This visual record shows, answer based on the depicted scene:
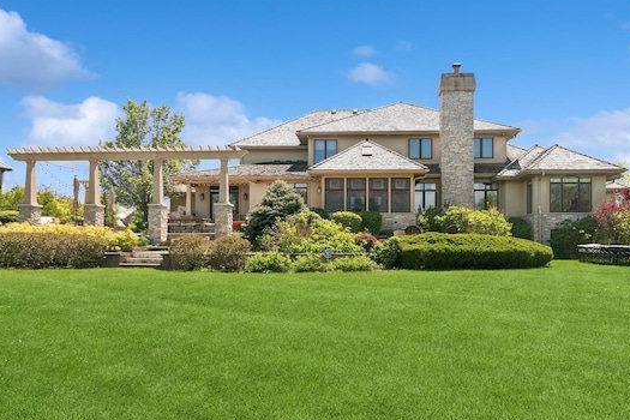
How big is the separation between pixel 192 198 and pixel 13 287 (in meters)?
21.7

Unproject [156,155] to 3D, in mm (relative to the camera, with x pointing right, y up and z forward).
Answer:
(-6843, 2367, 23819)

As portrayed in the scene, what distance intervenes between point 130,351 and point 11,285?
6678 millimetres

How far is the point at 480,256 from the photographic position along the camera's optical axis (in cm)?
1628

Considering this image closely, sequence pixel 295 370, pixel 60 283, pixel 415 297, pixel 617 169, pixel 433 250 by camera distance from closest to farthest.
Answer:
1. pixel 295 370
2. pixel 415 297
3. pixel 60 283
4. pixel 433 250
5. pixel 617 169

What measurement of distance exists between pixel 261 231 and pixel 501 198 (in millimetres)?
13790

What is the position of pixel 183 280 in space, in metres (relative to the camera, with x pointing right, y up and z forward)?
(-3.17, -1.69, 13.22)

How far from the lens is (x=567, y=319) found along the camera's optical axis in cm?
852

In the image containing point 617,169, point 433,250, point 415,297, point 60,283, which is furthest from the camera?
point 617,169

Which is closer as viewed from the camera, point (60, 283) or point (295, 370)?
point (295, 370)

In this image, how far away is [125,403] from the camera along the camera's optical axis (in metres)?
5.27

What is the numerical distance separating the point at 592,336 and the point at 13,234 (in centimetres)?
1688

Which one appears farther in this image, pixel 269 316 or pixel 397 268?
pixel 397 268

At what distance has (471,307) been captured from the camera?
943 cm

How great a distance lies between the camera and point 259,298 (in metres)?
10.4

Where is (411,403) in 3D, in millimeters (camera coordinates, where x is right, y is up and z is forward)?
(919, -1851, 5147)

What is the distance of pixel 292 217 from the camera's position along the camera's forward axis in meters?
20.8

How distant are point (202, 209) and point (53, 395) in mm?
26977

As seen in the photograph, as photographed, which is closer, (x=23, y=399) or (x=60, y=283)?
(x=23, y=399)

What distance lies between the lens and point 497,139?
30.1m

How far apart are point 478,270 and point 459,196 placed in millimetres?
12111

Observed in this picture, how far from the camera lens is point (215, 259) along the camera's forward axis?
1679 centimetres

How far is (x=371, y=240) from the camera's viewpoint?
18917 mm
